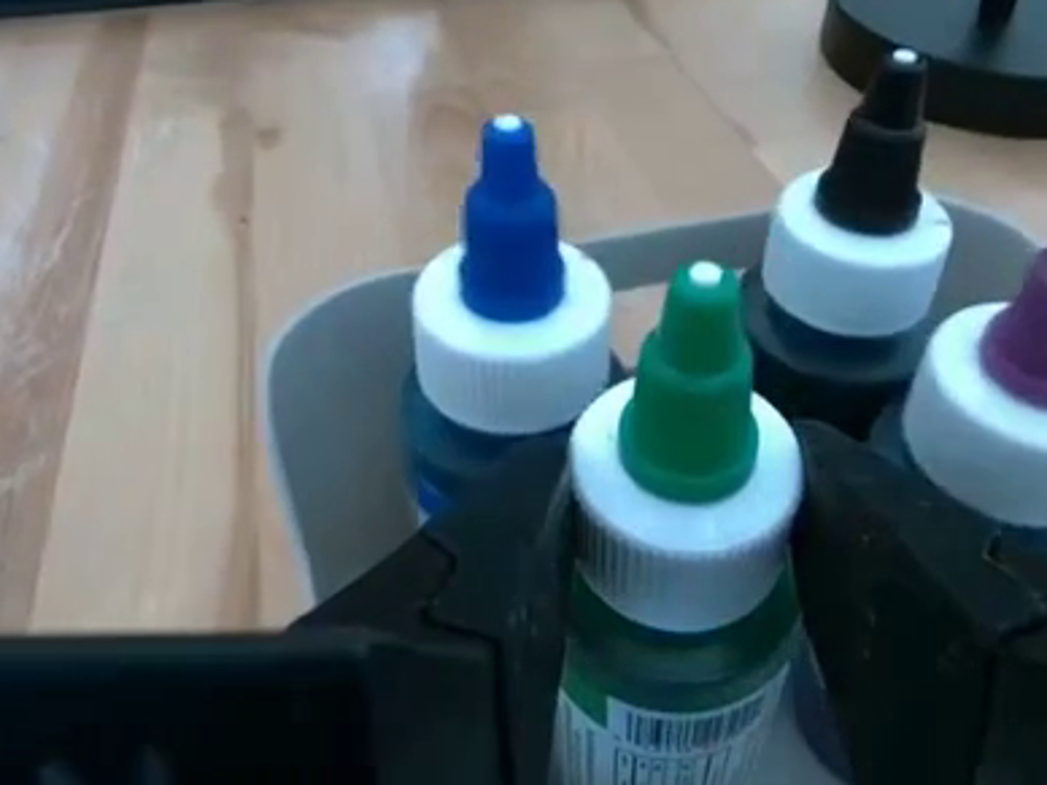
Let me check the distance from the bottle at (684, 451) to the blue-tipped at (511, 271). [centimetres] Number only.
3.5
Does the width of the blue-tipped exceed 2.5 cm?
no
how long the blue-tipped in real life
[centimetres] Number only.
2.6
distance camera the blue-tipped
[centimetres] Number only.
11.0
